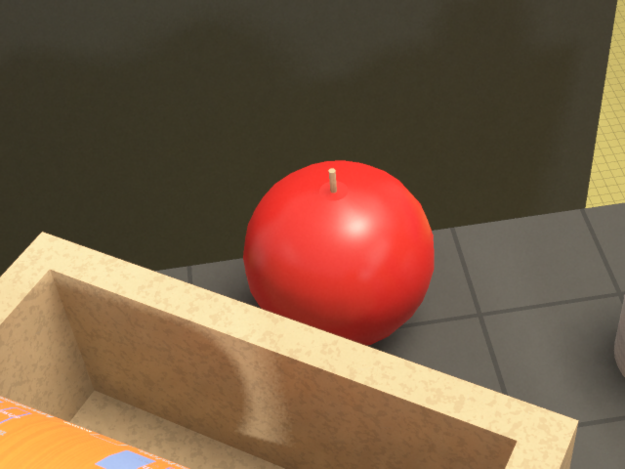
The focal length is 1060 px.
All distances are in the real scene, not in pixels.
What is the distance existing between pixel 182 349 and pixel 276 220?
0.063m

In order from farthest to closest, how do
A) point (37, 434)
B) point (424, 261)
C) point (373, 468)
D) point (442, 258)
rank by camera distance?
point (442, 258)
point (424, 261)
point (373, 468)
point (37, 434)

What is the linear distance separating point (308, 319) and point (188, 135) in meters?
0.437

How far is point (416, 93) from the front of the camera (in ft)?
2.656

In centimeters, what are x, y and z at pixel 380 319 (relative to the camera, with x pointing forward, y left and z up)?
(39.8, -2.5, -3.2)

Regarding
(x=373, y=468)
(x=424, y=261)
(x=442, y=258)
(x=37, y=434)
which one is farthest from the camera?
(x=442, y=258)

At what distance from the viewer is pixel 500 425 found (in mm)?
315

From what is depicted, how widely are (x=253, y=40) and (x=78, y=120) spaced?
145 millimetres

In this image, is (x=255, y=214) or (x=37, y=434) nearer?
(x=37, y=434)

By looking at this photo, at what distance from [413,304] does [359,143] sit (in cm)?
44.2

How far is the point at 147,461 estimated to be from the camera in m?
0.272

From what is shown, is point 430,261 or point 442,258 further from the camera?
point 442,258

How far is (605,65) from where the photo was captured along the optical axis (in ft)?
2.674

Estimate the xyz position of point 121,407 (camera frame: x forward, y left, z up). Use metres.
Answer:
(0.418, 0.075, -0.068)

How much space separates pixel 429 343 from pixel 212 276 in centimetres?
10.2

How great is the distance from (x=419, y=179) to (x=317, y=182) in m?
0.479

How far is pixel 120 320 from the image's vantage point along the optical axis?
37.5 cm

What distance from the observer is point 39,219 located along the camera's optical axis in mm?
850

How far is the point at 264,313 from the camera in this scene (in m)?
0.352

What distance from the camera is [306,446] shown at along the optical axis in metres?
0.374

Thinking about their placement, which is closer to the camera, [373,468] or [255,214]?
[373,468]

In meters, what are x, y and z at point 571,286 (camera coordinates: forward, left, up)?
(0.448, -0.110, -0.022)

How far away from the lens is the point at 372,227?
0.390 meters
